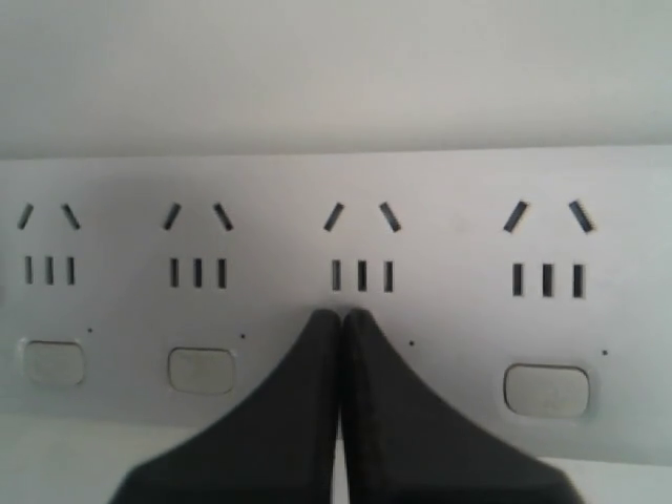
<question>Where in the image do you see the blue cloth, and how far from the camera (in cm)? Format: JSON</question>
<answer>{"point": null, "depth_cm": null}</answer>
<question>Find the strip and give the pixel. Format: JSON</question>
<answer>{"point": [462, 242]}</answer>
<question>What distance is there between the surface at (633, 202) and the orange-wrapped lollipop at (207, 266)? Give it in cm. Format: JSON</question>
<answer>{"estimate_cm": null}</answer>
